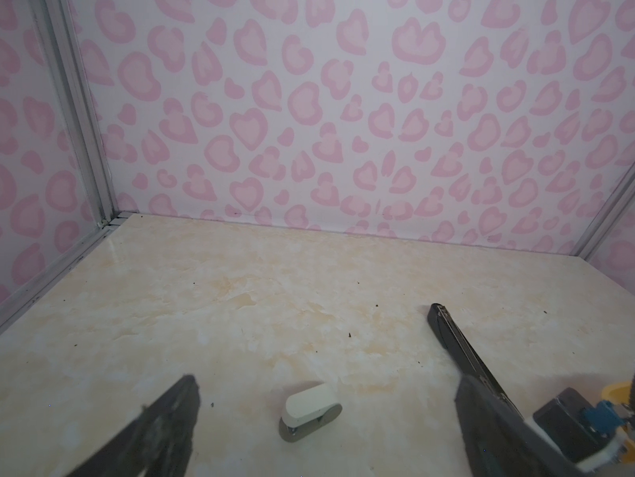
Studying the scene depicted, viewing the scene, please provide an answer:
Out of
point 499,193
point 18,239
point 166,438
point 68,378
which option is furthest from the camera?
point 499,193

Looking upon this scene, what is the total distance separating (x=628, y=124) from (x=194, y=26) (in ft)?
2.99

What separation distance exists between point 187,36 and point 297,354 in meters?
0.52

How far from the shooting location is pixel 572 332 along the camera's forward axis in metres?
0.45

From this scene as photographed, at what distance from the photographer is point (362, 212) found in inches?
25.28

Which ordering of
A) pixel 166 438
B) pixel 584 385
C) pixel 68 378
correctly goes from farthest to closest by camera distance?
1. pixel 584 385
2. pixel 68 378
3. pixel 166 438

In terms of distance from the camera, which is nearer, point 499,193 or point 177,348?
point 177,348

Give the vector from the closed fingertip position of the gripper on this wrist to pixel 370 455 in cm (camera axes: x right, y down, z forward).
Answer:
(5.2, 15.5, 17.5)

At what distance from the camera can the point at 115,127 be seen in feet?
1.73

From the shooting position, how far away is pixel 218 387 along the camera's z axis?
30.5 centimetres

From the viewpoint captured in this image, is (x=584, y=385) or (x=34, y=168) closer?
(x=584, y=385)

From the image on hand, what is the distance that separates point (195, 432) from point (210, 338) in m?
0.11

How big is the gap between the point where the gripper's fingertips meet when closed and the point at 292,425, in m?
0.20

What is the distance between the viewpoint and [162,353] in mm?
329

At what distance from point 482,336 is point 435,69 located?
0.46 meters

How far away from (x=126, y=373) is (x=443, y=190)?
25.78 inches

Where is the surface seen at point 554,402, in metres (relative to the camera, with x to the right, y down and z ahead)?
(0.167, 0.108, 0.183)

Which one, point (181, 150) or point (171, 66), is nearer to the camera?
point (171, 66)

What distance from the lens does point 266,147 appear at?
0.56 metres

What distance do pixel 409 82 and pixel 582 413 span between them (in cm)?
52.2

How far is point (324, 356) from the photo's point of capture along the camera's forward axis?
1.162 feet

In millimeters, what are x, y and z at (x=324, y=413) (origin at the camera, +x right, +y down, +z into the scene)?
(8, 170, 276)

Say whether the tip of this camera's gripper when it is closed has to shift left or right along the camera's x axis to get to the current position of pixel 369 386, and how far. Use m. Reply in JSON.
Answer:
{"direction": "right", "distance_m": 0.063}

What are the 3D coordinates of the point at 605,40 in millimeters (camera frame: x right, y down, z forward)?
(553, -354, 495)

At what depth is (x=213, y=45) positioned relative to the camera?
473 millimetres

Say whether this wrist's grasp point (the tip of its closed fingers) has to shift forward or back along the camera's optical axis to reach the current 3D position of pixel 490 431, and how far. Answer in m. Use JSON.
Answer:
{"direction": "back", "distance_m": 0.021}

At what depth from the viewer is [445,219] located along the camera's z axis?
66.3 centimetres
